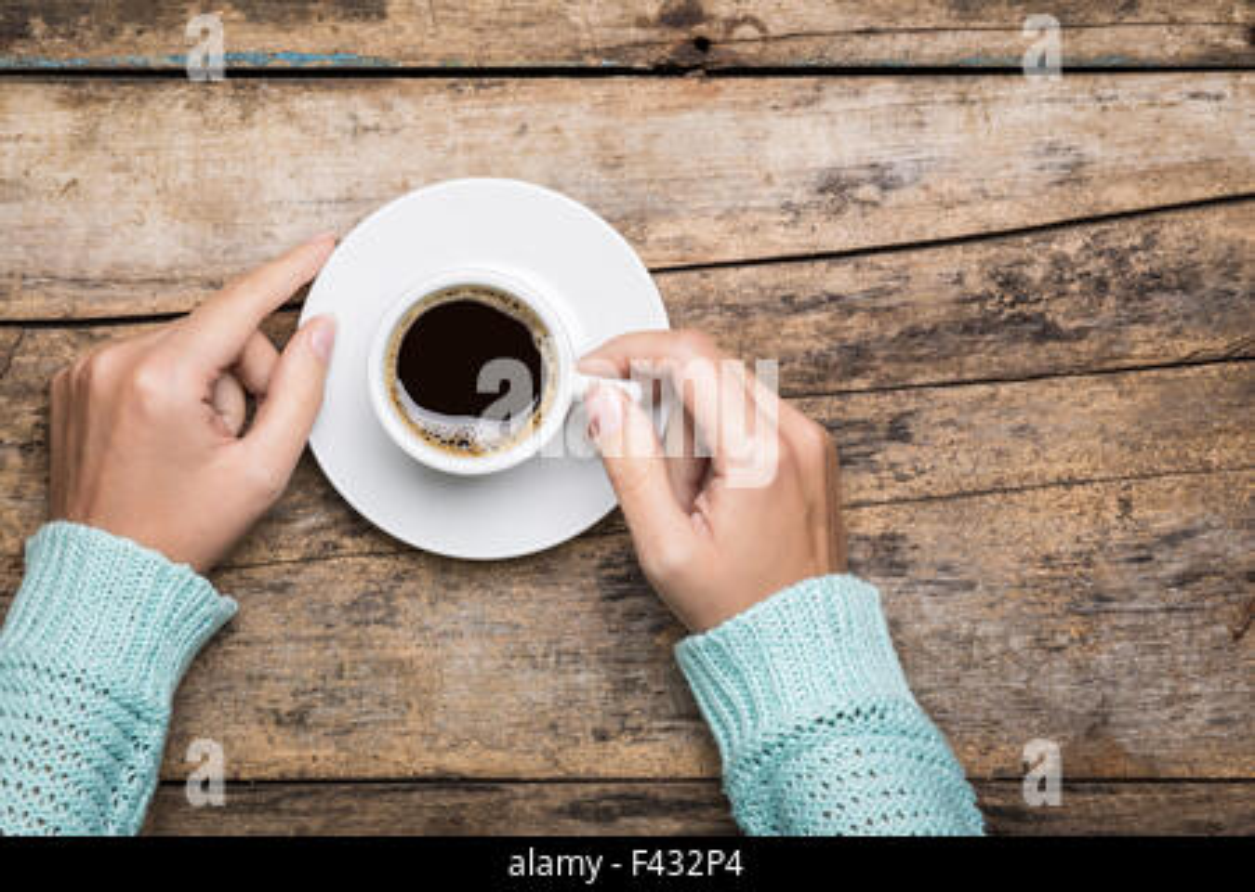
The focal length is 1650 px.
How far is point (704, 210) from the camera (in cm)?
62.6
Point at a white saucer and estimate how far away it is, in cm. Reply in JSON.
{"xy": [425, 255], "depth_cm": 58.8}
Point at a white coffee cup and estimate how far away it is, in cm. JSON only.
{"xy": [550, 405], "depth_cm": 58.6}
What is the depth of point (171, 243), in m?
0.625
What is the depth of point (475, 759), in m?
0.620
